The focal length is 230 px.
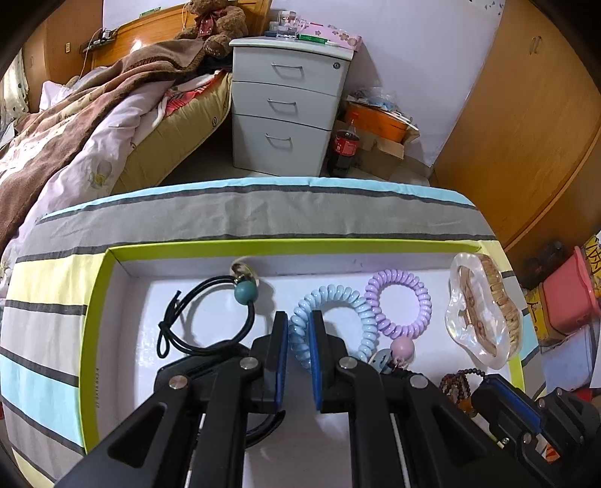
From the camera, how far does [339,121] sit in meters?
0.838

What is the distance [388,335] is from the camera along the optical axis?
13.1cm

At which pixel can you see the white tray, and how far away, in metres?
(124, 300), 0.115 metres

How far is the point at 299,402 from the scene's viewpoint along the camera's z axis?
4.17 inches

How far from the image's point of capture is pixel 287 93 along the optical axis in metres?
0.631

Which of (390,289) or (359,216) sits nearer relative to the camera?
(390,289)

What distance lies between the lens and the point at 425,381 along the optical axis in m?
0.062

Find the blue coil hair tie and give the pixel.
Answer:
[339, 297]

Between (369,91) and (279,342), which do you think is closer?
(279,342)

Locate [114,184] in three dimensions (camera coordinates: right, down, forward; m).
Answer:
(-0.385, -0.157, 0.356)

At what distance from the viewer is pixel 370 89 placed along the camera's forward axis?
33.32 inches

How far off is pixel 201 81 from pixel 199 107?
14.1 cm

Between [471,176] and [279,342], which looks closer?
[279,342]

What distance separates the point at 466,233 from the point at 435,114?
3.700 feet

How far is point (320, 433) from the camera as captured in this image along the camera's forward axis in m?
0.098

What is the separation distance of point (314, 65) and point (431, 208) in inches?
25.09

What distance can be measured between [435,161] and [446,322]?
1.314 metres

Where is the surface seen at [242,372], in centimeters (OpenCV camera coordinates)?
(-1.9, 4.0, 7.1)

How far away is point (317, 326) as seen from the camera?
0.336 feet
